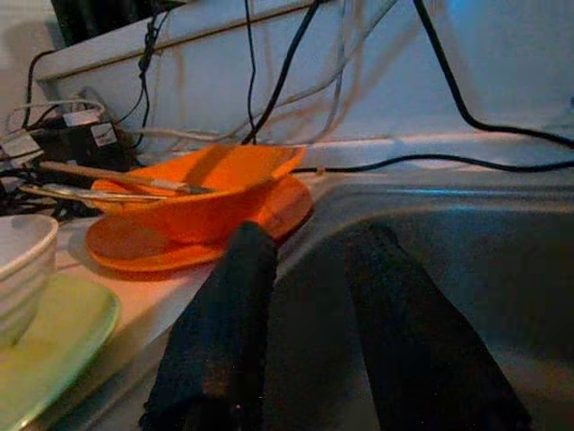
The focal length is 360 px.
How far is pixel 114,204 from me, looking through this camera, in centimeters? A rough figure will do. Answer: 28
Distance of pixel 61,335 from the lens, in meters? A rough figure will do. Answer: 0.22
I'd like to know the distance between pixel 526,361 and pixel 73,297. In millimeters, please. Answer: 385
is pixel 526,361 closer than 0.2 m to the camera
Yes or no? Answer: No.
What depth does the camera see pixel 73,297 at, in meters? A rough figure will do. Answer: 0.25
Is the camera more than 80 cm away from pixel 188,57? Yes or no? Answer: No.
